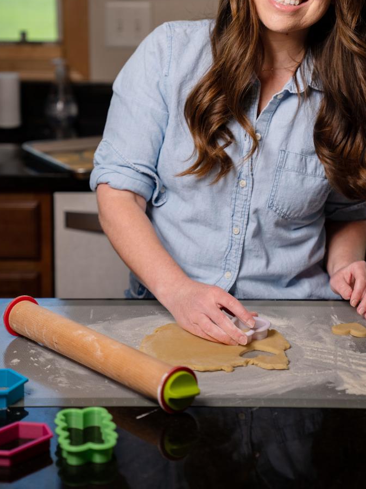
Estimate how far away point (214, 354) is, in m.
1.071
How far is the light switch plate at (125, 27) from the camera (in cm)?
268.2
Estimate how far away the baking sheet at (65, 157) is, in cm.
224.8
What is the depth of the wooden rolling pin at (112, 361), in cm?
97.9
